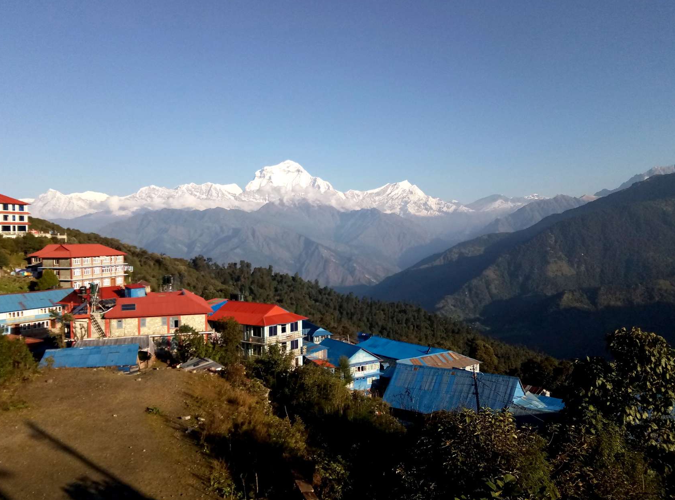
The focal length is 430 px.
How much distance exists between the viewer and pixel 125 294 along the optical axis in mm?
33263

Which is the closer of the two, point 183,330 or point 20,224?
point 183,330

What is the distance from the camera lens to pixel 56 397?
15628 millimetres

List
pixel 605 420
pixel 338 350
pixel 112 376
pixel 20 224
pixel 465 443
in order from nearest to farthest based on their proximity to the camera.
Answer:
pixel 465 443 → pixel 605 420 → pixel 112 376 → pixel 338 350 → pixel 20 224

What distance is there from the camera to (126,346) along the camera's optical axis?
74.5 feet

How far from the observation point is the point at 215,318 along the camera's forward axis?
31276 mm

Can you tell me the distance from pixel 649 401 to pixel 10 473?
645 inches

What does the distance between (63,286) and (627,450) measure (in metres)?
46.1

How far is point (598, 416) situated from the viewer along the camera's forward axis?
10.6 m

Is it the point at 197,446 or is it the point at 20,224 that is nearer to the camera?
the point at 197,446

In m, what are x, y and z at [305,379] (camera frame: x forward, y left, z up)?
(18.90, 1.43, -5.81)

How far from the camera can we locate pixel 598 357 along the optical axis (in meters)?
12.7

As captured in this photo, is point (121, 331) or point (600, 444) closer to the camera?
point (600, 444)

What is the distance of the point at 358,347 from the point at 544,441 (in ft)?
102

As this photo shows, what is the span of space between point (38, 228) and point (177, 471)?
2571 inches

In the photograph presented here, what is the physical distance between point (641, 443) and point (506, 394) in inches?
713

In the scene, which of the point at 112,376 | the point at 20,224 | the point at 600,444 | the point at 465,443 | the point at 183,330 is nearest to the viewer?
the point at 465,443

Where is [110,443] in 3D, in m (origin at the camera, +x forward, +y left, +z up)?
(12.06, 6.56, -5.62)

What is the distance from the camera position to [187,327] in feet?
89.9

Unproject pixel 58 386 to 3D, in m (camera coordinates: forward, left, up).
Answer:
(16.87, 11.26, -5.55)

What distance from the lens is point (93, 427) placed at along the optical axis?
13.1 meters

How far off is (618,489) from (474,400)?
21.9 meters

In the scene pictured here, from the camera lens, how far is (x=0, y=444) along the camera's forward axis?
11752 millimetres
